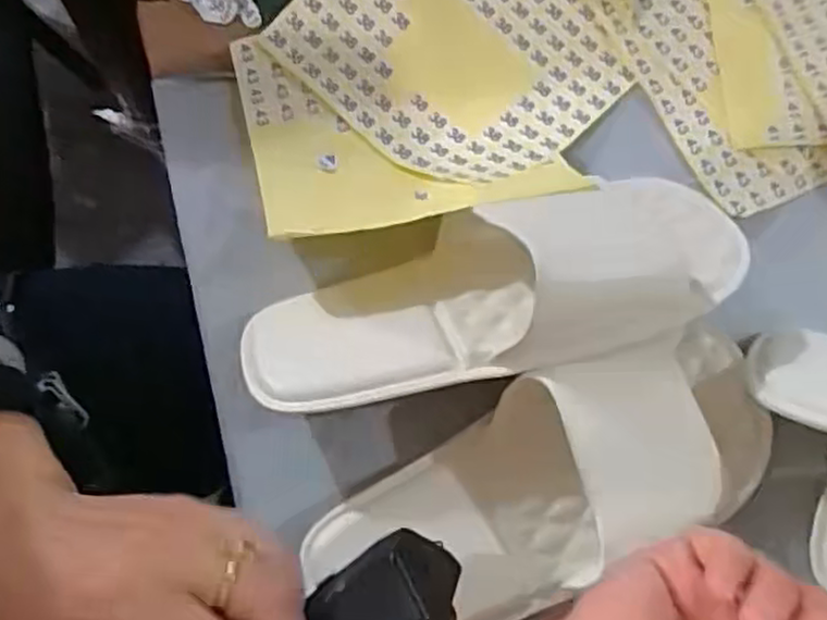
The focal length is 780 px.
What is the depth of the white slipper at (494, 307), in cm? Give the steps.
Edge pixels: (238, 351), (747, 241)
Real span parallel to the image plane ≈ 24.0 cm
Span in pixels = √((747 − 238)² + (351 − 241)²) = 521 px
Distance from the camera = focal length × real span ÷ span in pixels = 780 × 24.0 ÷ 521 = 35.9 cm
